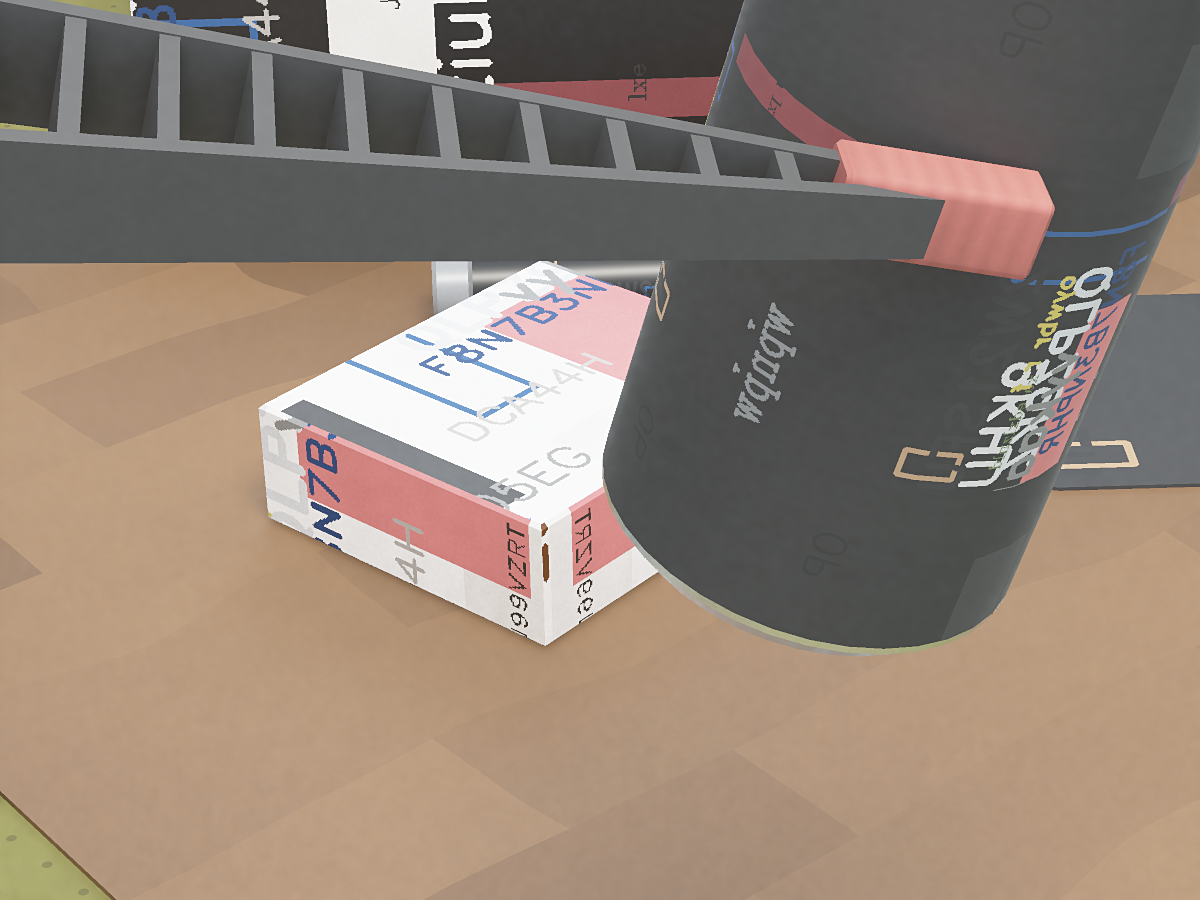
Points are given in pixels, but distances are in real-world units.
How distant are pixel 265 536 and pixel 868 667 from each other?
12.8cm

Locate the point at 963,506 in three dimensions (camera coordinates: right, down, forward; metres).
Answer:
(0.041, 0.006, 0.317)

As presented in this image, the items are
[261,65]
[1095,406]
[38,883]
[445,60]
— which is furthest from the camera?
[445,60]

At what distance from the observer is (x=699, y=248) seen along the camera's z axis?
10.78 inches

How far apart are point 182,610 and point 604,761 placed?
9.6 cm

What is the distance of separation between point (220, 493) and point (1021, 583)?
165 mm

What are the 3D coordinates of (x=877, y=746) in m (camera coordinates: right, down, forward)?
(0.049, 0.053, 0.497)

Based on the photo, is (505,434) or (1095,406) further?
(1095,406)

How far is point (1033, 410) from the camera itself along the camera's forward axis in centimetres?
31.1

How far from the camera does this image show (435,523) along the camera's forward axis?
53.2 cm

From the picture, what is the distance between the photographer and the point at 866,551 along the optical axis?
31.8cm

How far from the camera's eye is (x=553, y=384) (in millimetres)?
560

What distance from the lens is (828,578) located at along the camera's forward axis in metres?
0.320

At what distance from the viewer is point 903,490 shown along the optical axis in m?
0.313

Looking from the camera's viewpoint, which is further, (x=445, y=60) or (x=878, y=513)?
(x=445, y=60)

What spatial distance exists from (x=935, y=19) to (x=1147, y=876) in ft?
0.730

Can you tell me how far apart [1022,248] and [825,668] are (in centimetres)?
24.1

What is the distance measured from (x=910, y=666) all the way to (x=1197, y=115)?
0.774ft

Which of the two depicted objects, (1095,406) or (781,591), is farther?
(1095,406)

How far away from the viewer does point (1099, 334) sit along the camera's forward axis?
0.310 m

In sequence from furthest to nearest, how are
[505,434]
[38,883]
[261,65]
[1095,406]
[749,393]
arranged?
[1095,406], [505,434], [38,883], [749,393], [261,65]

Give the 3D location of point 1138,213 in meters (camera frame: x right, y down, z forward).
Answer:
(0.058, -0.025, 0.299)

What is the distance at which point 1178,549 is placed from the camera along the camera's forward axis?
552mm
